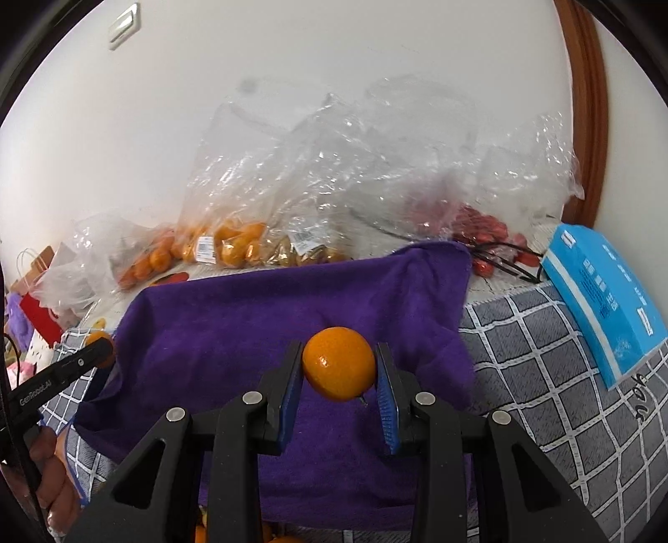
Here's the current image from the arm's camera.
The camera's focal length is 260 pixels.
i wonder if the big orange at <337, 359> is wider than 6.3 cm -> no
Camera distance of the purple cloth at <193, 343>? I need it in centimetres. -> Roughly 22.8 cm from the viewpoint.
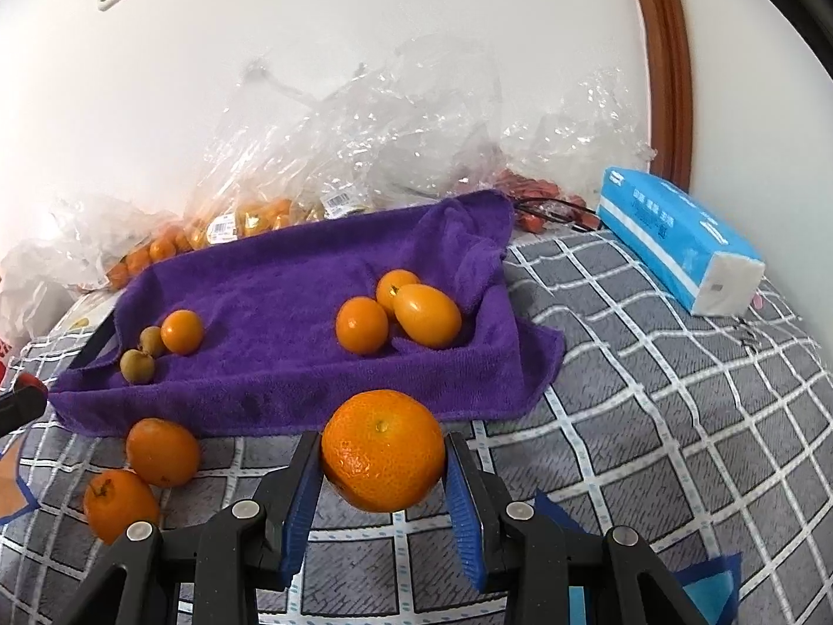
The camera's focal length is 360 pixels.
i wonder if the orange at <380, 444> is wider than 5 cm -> no
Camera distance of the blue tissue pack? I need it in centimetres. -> Roughly 22.1 cm from the viewpoint.
